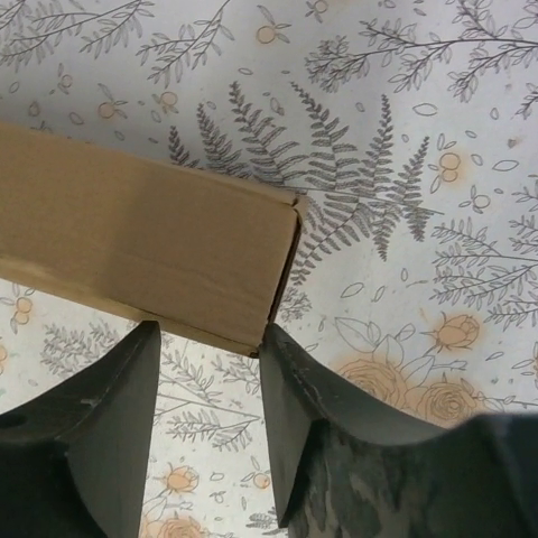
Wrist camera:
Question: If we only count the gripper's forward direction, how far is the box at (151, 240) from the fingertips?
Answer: ~0.019 m

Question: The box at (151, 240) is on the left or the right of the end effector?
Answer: left

